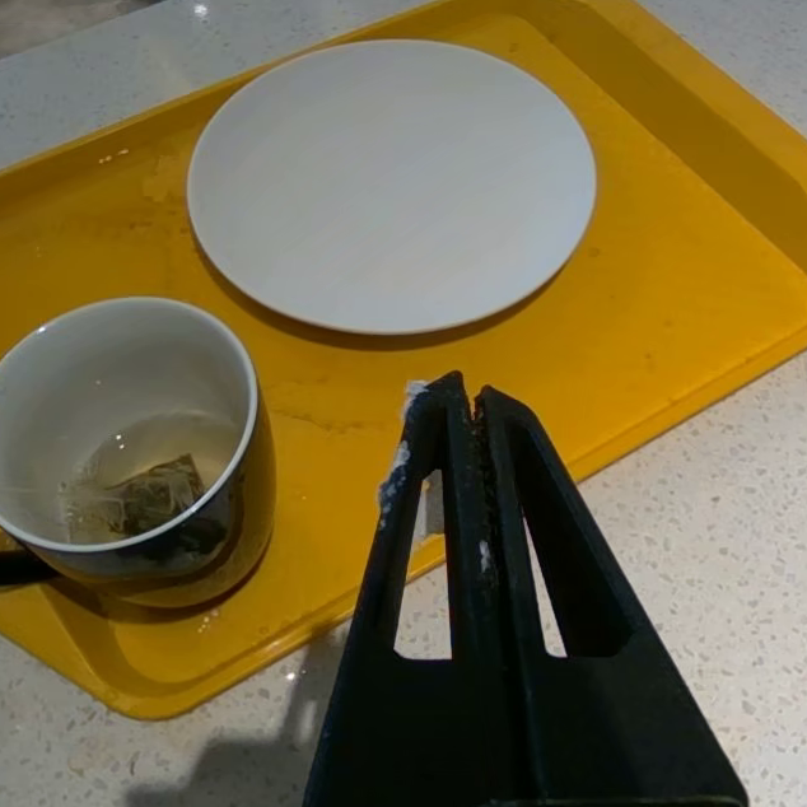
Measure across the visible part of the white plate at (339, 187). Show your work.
Real span ≈ 20.1 cm
Opposite edges: (187, 187), (595, 187)
Span in pixels = 595 − 187 = 408 px
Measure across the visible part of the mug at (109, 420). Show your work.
Real span ≈ 9.4 cm
Opposite edges: (88, 583), (125, 297)
Span in pixels = √((125 − 88)² + (583 − 297)²) = 288 px
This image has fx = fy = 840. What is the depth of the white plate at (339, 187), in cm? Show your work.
Depth = focal length × real span ÷ span in pixels = 840 × 20.1 ÷ 408 = 41.4 cm
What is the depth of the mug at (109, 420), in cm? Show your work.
Depth = focal length × real span ÷ span in pixels = 840 × 9.4 ÷ 288 = 27.4 cm
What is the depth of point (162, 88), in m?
0.481
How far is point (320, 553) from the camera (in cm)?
33.4
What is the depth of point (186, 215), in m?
0.427
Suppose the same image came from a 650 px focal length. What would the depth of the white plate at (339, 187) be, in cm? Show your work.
Depth = focal length × real span ÷ span in pixels = 650 × 20.1 ÷ 408 = 32.0 cm
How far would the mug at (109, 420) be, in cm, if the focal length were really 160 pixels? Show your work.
Depth = focal length × real span ÷ span in pixels = 160 × 9.4 ÷ 288 = 5.2 cm
